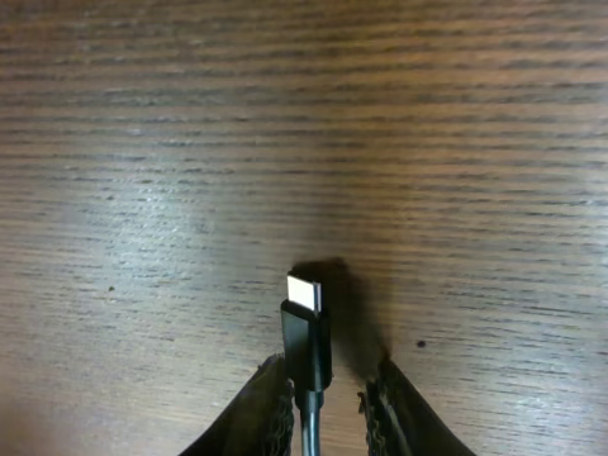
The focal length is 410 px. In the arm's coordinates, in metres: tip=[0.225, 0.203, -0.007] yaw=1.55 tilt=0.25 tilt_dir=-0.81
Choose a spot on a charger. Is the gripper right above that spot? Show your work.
Charger: at (308, 335)
Where the gripper would land: (332, 377)
Gap right in the picture ≈ -0.004 m
Gap up in the picture ≈ 0.017 m
Picture right, in the arm's axes = (cos(yaw), sin(yaw)) = (cos(1.55), sin(1.55)) = (0.021, 1.000)
Picture up, in the arm's axes = (-sin(yaw), cos(yaw)) = (-1.000, 0.021)
Move = gap right · picture right + gap up · picture up = -0.004 · (0.021, 1.000) + 0.017 · (-1.000, 0.021) = (-0.017, -0.004) m
Goal = tip + move = (0.225, 0.203) + (-0.017, -0.004) = (0.208, 0.199) m
Distance to move = √((-0.017)² + (-0.004)²) = 0.017 m
Lined up (within 0.02 m)? 0.017 < 0.02, so yes
